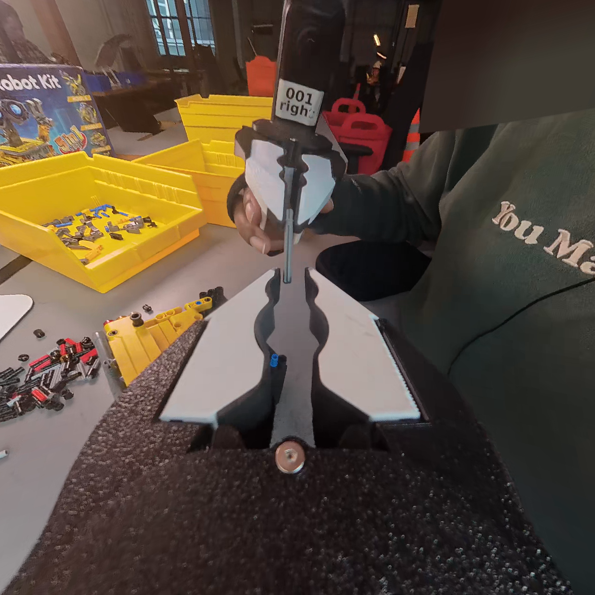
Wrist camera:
- Could you check if the surface at x=559, y=547 is closer to the camera than 60 mm? Reply YES or NO.
= NO
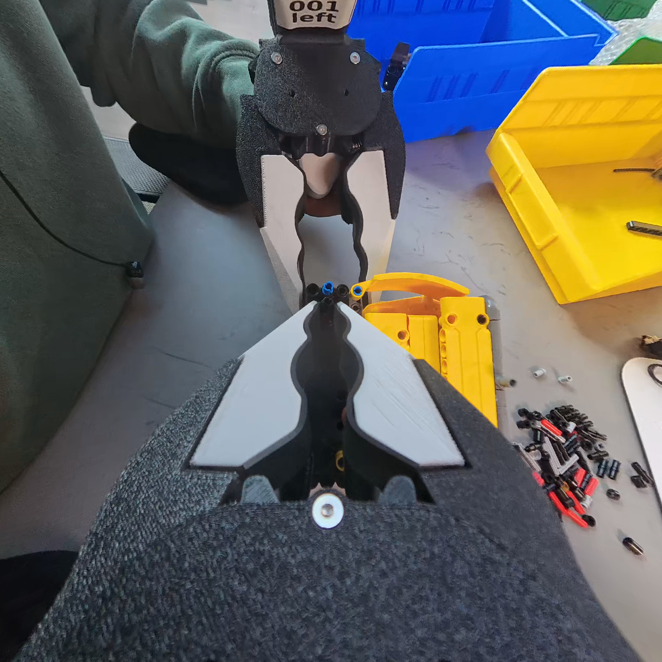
- Could you check if the surface at x=604, y=261 is closer to the camera than 180 mm? Reply YES or NO.
= NO
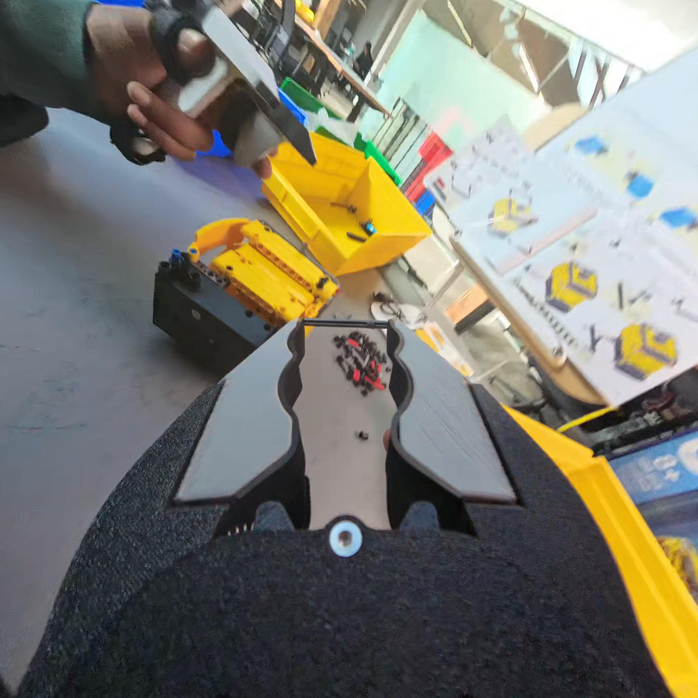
- Could you check if the surface at x=405, y=508 is closer to the camera than 100 mm? Reply YES or NO.
= NO
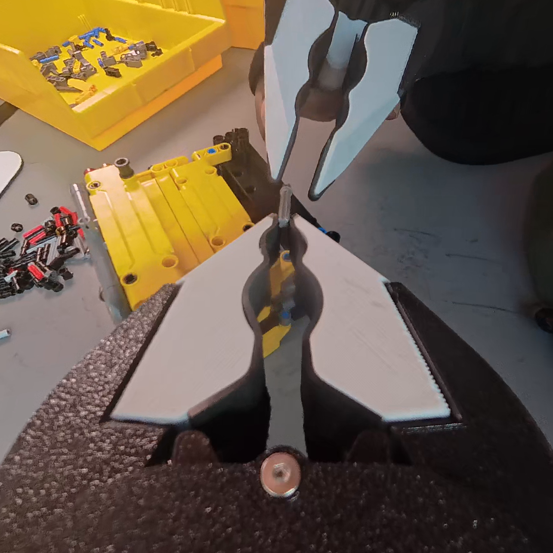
- Could you check if the surface at x=135, y=113 is closer to the camera than 600 mm? Reply YES or NO.
= YES
